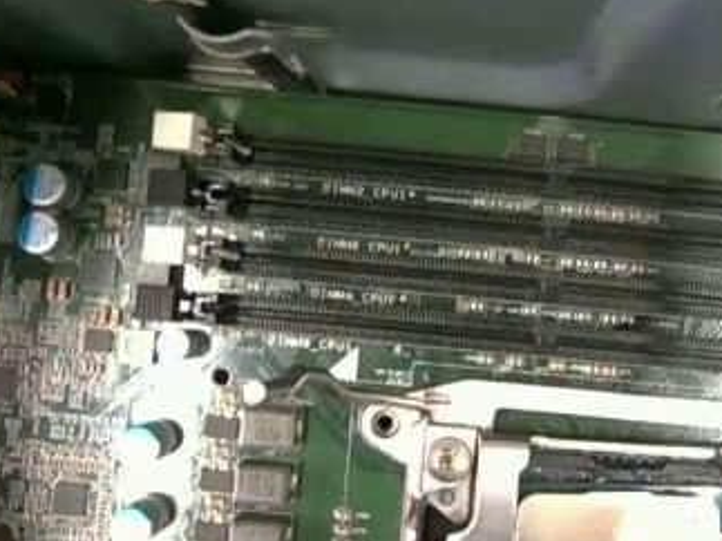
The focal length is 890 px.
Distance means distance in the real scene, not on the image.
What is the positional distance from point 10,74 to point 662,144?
121 mm

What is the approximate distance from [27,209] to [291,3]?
0.07 m

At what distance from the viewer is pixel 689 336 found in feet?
0.55

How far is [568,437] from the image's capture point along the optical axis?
0.17 m

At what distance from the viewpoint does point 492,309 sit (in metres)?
0.17

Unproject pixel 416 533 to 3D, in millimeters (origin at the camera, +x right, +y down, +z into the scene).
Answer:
(11, 49, 164)

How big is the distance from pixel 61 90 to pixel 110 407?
62mm

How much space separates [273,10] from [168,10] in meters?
0.02

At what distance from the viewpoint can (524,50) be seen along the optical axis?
0.15 meters

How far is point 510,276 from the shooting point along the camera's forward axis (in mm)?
169

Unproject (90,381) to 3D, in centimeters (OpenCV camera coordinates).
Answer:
(-5.2, 2.1, 17.4)

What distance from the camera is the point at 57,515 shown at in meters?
0.17

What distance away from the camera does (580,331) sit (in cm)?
16.8

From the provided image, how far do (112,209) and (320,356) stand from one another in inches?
1.94

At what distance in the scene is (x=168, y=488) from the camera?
172mm

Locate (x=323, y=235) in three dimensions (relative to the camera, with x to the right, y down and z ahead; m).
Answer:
(-0.007, -0.007, 0.171)

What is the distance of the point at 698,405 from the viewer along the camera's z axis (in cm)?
16.6

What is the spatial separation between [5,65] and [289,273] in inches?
2.46
